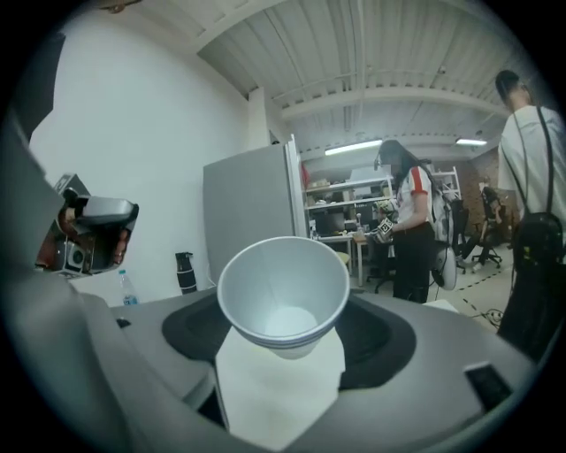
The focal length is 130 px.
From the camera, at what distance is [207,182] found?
0.704 m

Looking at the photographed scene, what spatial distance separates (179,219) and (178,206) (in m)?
0.078

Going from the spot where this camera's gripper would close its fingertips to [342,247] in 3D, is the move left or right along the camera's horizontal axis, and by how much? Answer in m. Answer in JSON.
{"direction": "right", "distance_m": 1.381}

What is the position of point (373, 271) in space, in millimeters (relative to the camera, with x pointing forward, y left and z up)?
(2161, -1720, -895)

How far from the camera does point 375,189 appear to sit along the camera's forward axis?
3060 mm

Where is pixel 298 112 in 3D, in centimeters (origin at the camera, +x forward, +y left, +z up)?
(168.3, -24.2, 169.3)

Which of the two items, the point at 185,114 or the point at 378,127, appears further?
the point at 378,127

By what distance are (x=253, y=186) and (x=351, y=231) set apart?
2.696 meters

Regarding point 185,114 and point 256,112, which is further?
point 256,112

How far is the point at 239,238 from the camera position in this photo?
66.1cm

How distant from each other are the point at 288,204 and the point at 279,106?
2.082 metres

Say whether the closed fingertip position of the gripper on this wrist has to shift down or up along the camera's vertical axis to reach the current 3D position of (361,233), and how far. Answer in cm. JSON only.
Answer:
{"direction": "down", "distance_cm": 11.2}

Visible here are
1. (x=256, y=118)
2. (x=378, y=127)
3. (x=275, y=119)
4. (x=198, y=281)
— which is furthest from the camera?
(x=378, y=127)

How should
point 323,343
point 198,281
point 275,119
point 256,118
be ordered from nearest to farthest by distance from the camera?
1. point 323,343
2. point 198,281
3. point 256,118
4. point 275,119

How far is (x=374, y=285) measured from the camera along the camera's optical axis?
5.793 feet

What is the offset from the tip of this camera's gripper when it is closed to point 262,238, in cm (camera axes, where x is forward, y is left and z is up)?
(52.1, 9.0, -1.6)

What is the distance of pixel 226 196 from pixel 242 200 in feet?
0.337

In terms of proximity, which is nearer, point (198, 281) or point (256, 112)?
point (198, 281)

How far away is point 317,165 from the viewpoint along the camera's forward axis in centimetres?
348.2

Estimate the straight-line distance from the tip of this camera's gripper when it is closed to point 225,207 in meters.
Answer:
0.656

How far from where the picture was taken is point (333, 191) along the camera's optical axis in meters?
3.344

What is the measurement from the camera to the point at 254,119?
51.60 inches

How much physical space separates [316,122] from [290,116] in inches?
27.07

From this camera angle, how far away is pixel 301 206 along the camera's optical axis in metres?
0.559

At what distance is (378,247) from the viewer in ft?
5.199

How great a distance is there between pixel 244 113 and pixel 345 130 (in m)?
2.183

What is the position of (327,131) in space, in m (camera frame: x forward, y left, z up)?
(2.394, -0.944, 1.938)
